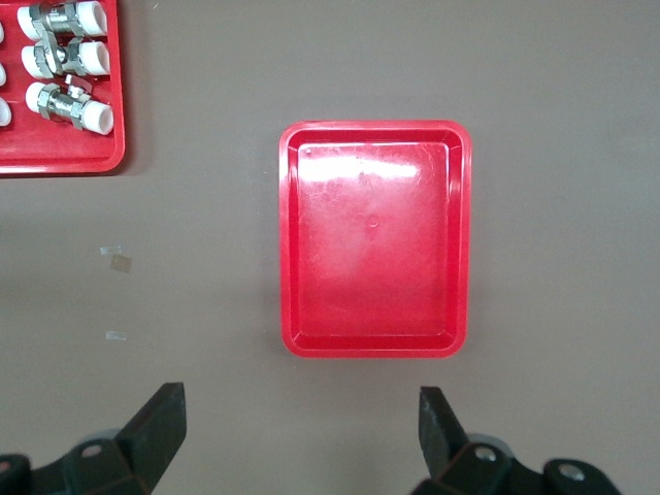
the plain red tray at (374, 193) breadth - 0.260 meters
